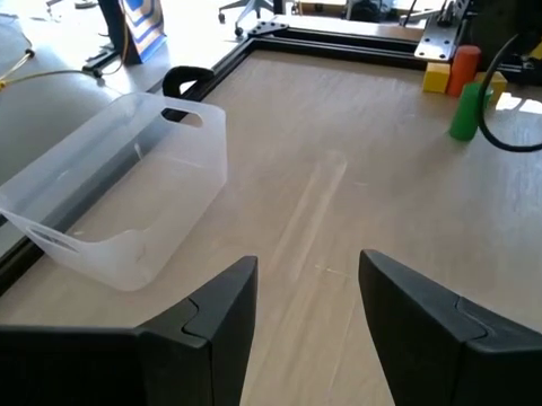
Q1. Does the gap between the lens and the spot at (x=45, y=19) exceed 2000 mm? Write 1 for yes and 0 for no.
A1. 1

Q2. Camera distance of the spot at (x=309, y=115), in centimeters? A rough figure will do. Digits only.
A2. 51

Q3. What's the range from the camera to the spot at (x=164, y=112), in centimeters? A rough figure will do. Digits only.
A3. 43

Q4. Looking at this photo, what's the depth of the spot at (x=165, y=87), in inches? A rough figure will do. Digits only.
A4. 22

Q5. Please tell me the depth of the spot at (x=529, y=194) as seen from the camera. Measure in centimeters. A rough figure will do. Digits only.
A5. 38

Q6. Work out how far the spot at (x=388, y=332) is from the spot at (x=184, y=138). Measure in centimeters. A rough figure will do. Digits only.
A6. 38

